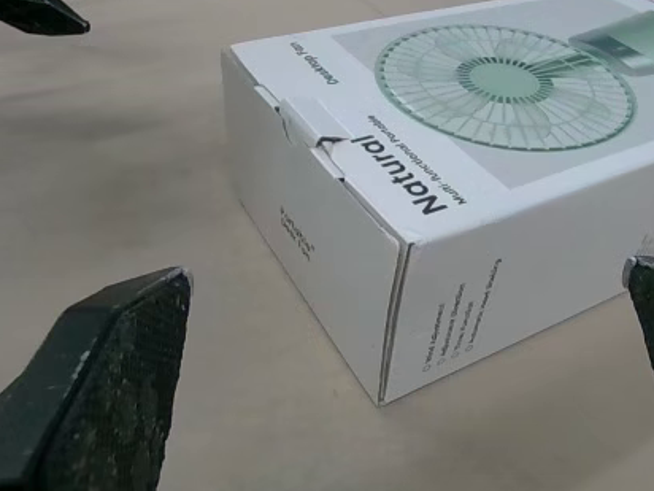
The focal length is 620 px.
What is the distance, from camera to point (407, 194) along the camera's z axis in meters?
0.177

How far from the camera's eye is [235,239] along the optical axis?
0.892 feet

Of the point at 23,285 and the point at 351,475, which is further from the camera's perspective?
the point at 23,285

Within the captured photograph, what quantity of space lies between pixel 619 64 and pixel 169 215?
0.203 m

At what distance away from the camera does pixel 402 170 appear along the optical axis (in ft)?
0.608

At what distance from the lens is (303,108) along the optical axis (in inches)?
8.32

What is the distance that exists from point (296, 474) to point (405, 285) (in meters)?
0.070

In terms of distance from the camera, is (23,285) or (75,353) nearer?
(75,353)

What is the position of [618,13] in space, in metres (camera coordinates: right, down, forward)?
(0.140, -0.111, 0.284)

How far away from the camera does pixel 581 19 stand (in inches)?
10.86

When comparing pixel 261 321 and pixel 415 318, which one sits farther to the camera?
pixel 261 321

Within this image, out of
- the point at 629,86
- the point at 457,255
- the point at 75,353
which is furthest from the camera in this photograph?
the point at 629,86

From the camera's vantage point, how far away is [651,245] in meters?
0.237

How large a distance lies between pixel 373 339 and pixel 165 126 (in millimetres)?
191

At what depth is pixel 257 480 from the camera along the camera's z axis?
0.192m

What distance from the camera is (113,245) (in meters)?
0.266

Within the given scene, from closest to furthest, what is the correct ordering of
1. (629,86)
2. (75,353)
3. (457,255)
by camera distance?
(75,353) < (457,255) < (629,86)

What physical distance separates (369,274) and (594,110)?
10.4 centimetres

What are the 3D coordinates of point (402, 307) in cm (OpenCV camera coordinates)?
(2.2, 1.8, 18.2)

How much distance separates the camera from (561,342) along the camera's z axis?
234mm

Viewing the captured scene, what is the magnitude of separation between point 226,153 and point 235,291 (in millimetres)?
95

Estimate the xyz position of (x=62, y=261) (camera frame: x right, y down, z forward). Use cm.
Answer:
(-10.8, 0.6, 25.8)
